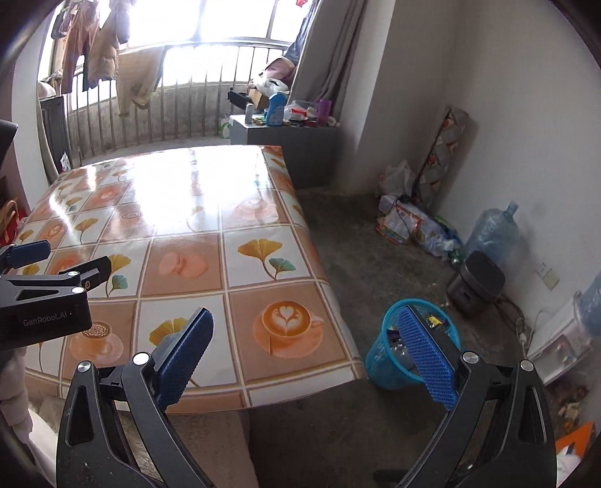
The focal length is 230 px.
distance between the spot at (249, 62) and the spot at (382, 235) (centimeters) = 209.2
front-most of the spot at (456, 141), the blue basket near (379, 357) = blue basket near (379, 357)
d_depth(the spot at (383, 204), the spot at (369, 121)) (centimeters) = 18.9
closer: the spot at (346, 236) or the spot at (249, 62) = spot at (346, 236)
estimated depth of the spot at (382, 235) (centimeters) = 119.1
camera depth of the spot at (498, 244) (centimeters) = 88.5
